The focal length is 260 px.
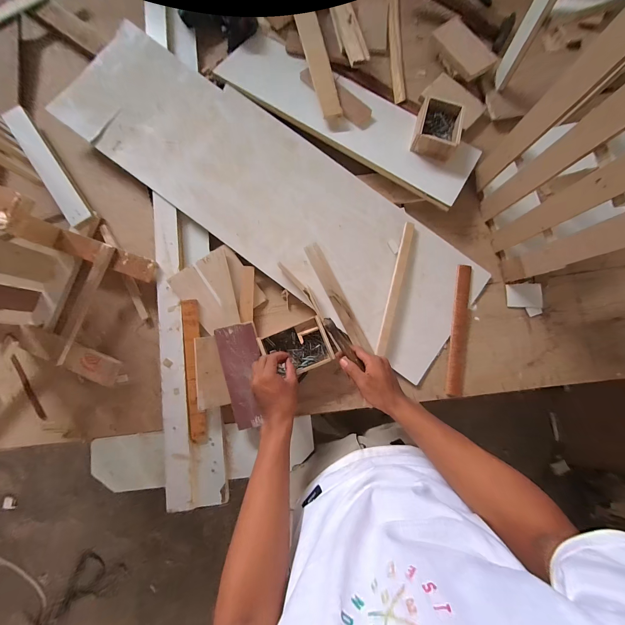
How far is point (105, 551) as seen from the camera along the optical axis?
4.102 ft

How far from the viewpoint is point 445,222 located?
0.654 meters

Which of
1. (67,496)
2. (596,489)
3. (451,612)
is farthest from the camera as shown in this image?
(67,496)

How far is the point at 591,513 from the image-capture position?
1159 millimetres

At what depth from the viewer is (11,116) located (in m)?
0.632

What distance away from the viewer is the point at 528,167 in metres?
0.507

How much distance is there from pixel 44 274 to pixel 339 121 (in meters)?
0.758

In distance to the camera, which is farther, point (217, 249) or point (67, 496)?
point (67, 496)

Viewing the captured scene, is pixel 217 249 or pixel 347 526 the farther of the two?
pixel 217 249

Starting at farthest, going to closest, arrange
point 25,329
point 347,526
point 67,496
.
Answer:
point 67,496
point 25,329
point 347,526

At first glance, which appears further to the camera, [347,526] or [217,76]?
[217,76]

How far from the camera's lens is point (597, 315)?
61.2 cm

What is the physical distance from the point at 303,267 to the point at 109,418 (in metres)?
0.569

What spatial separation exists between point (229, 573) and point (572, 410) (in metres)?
1.928

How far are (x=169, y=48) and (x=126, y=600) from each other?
2160 mm

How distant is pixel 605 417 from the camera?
137.8 centimetres

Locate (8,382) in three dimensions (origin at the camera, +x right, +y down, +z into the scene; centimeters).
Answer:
(-69.1, 15.9, 59.8)

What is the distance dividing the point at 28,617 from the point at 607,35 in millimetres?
2702

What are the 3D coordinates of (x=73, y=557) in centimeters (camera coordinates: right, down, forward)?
(-112.8, 115.7, 124.1)

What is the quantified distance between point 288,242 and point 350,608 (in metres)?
0.583

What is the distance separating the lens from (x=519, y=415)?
1.251 metres

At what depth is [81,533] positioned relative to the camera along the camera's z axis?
126.9 centimetres

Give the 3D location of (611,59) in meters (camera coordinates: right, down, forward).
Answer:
(0.400, -0.338, 0.352)
